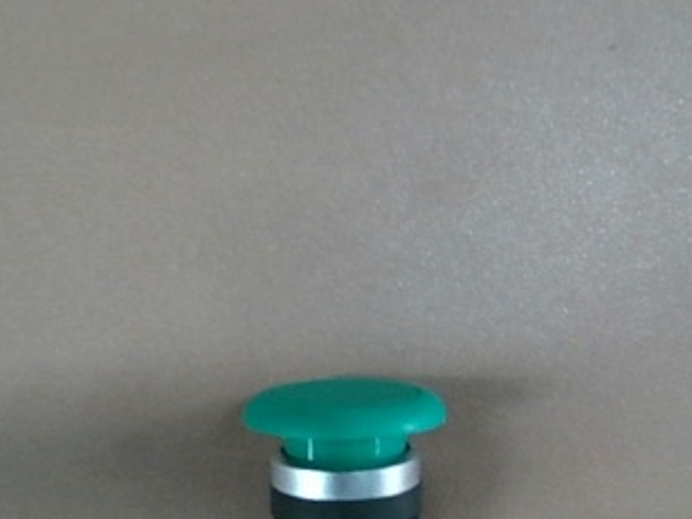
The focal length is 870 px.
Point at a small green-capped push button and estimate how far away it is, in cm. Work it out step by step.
Position in the image: (338, 425)
Edges: (248, 424), (439, 424)
Apparent span = 439 - 248 = 191 px
Physical span ≈ 3.6 cm
Depth = focal length × physical span / apparent span = 870 × 3.6 / 191 = 16.4 cm
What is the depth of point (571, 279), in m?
0.183
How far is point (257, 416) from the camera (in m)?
0.167
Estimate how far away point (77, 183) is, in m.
0.185
